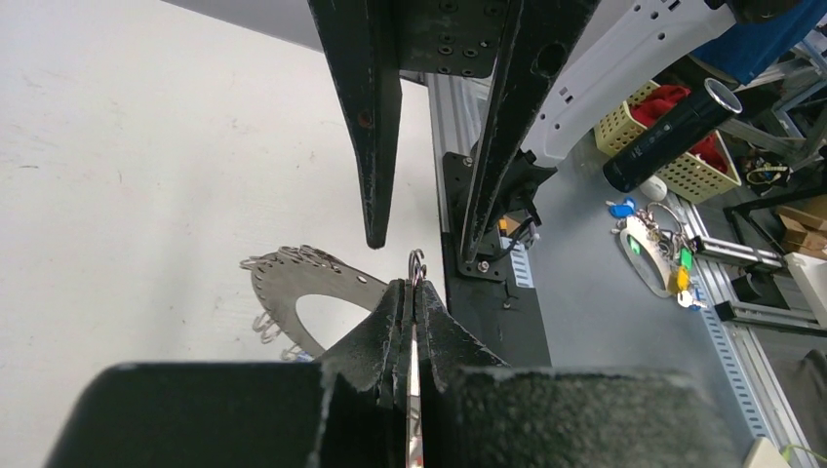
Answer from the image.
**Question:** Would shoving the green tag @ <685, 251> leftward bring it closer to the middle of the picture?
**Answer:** yes

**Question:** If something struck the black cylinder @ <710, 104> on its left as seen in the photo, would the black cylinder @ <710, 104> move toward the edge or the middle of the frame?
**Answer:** the edge

